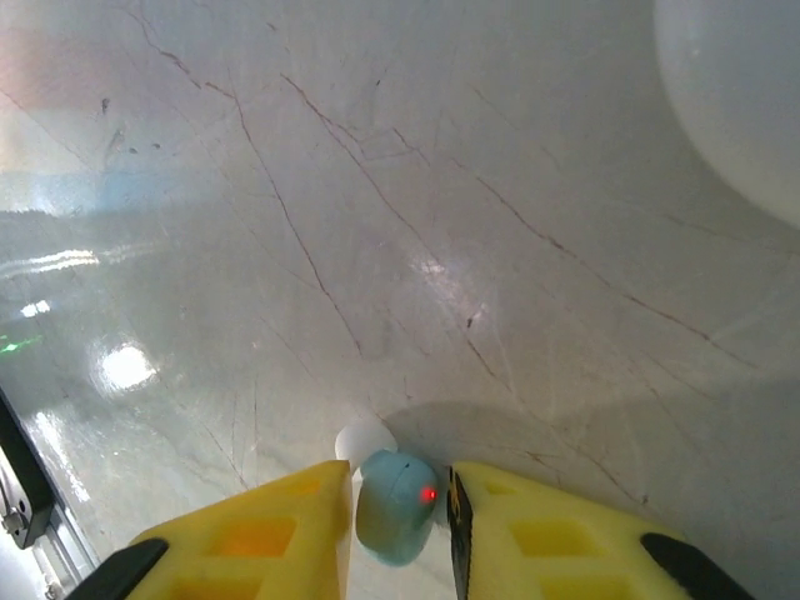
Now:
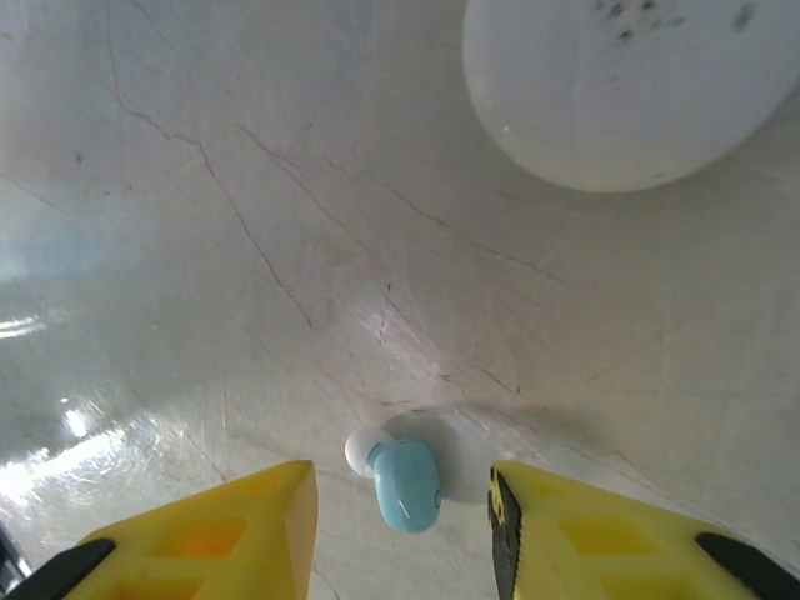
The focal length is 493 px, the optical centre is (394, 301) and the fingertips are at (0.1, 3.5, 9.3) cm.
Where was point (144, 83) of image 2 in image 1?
[171, 9]
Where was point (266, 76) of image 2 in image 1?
[323, 5]
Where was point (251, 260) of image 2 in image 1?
[292, 257]
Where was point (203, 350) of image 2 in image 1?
[232, 350]
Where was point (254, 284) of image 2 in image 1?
[294, 286]
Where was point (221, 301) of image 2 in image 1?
[255, 300]
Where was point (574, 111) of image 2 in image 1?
out of view
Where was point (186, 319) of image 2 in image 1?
[216, 312]
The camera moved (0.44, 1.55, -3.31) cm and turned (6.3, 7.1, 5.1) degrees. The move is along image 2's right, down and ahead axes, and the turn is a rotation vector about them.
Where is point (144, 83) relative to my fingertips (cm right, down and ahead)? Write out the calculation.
In image 1: (171, 9)
Lens distortion: small
Corrected for the turn = (171, 9) rotated by (-6.3, -7.1, -5.1) degrees = (84, 85)
Parallax in x = 84 − 144 = -60 px
Pixels from centre = 84 − 394 = -310 px
Depth = (focal length × move right − pixels from centre × move ahead) ÷ parallax = (493 × 0.44 − (-310) × (-3.31)) ÷ (-60) = (216.92 − 1026.1) ÷ (-60) = -809.18 ÷ (-60) = 13.5 cm
Right of the camera = (x − centre x) × depth ÷ focal length = (144 − 394) × 13.5 ÷ 493 = -6.8 cm
Down from the camera = (y − centre y) × depth ÷ focal length = (83 − 301) × 13.5 ÷ 493 = -6.0 cm
From the fingertips = (right, down, depth) − fingertips = (-6.8, -6.0, 13.5) − (0.1, 3.5, 9.3) = (-6.9, -9.5, 4.2) cm
Would the fingertips close on that exact spot? no
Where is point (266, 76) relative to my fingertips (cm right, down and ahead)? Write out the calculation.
In image 1: (323, 5)
Lens distortion: small
Corrected for the turn = (323, 5) rotated by (-6.3, -7.1, -5.1) degrees = (242, 77)
Parallax in x = 242 − 266 = -24 px
Pixels from centre = 242 − 394 = -152 px
Depth = (focal length × move right − pixels from centre × move ahead) ÷ parallax = (493 × 0.44 − (-152) × (-3.31)) ÷ (-24) = (216.92 − 503.12) ÷ (-24) = -286.2 ÷ (-24) = 11.9 cm
Right of the camera = (x − centre x) × depth ÷ focal length = (266 − 394) × 11.9 ÷ 493 = -3.1 cm
Down from the camera = (y − centre y) × depth ÷ focal length = (76 − 301) × 11.9 ÷ 493 = -5.4 cm
From the fingertips = (right, down, depth) − fingertips = (-3.1, -5.4, 11.9) − (0.1, 3.5, 9.3) = (-3.2, -8.9, 2.6) cm
Would the fingertips close on that exact spot? no
